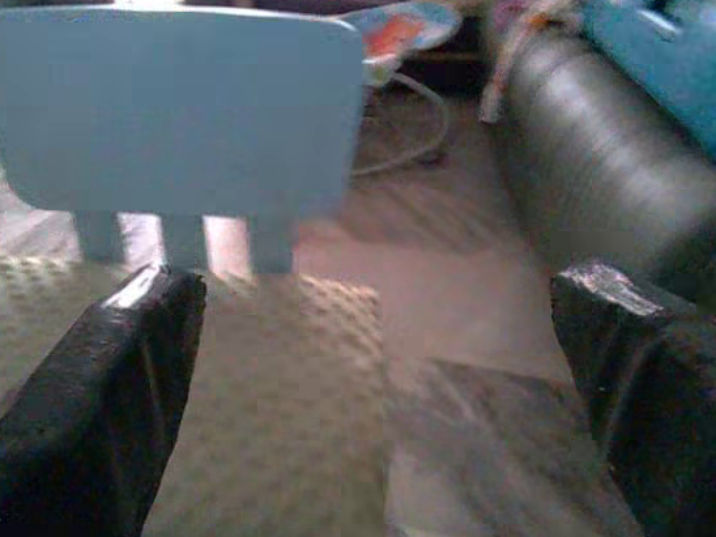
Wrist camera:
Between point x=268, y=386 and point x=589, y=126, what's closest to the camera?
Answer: point x=268, y=386
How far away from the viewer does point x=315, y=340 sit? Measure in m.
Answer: 0.463
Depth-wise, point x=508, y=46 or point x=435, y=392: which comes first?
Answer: point x=435, y=392
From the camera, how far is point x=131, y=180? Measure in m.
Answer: 0.505
